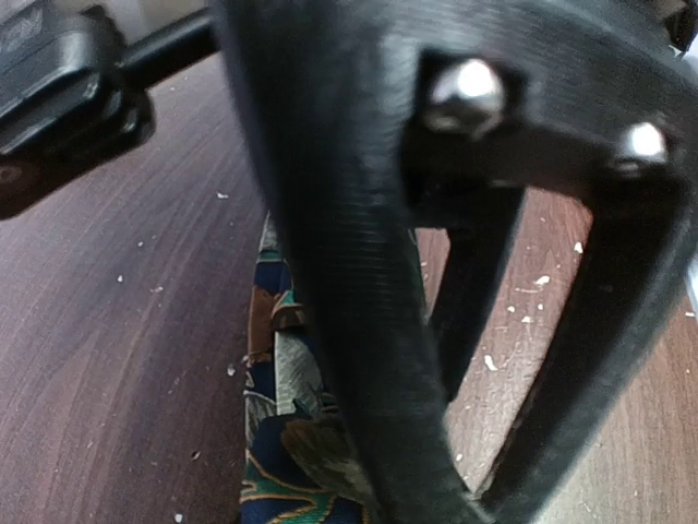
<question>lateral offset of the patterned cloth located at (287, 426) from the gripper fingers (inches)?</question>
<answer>0.8 in to the left</answer>
